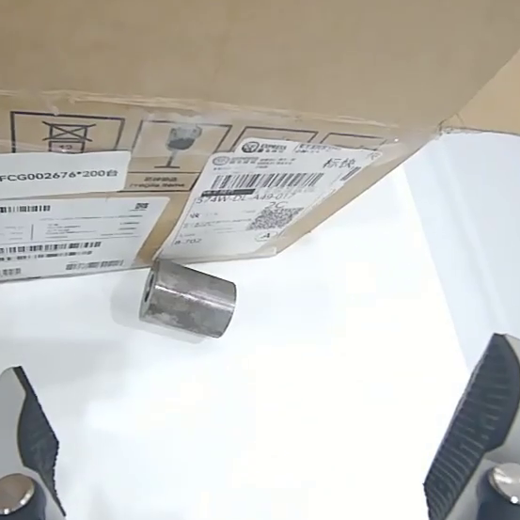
From end to end, how long is the short grey metal cylinder at pixel 187,300? Report lengths in centimetres. Answer in JSON.
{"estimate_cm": 5.4}
Measure the width of the short grey metal cylinder at pixel 187,300 from the image. Report lengths in centimetres. Answer in JSON.
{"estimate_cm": 3.7}
